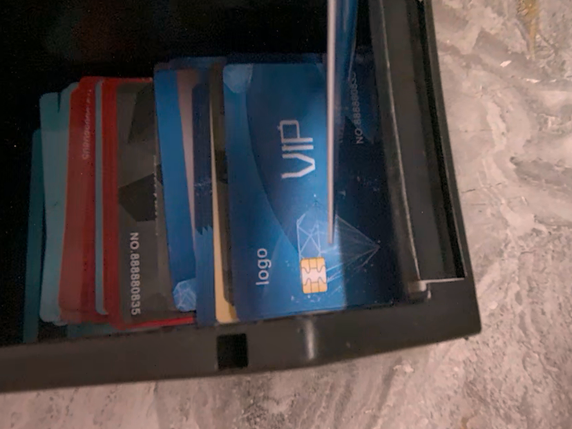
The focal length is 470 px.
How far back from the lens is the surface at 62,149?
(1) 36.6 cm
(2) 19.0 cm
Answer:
(2) 19.0 cm
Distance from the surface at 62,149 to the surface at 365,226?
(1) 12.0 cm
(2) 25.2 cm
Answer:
(1) 12.0 cm
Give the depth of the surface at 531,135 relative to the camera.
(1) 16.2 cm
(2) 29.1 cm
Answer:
(1) 16.2 cm
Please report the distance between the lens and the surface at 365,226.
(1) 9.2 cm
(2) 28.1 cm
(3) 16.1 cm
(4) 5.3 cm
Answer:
(3) 16.1 cm
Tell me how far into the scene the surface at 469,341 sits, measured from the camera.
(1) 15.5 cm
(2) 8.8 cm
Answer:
(1) 15.5 cm
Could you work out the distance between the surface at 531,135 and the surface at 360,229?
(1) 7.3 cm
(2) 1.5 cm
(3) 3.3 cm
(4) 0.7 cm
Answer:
(1) 7.3 cm
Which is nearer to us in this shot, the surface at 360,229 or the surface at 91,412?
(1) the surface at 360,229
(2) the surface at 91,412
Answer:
(1) the surface at 360,229
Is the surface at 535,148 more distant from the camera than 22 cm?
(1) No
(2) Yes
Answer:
(1) No
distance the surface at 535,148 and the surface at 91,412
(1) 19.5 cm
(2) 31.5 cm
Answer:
(1) 19.5 cm
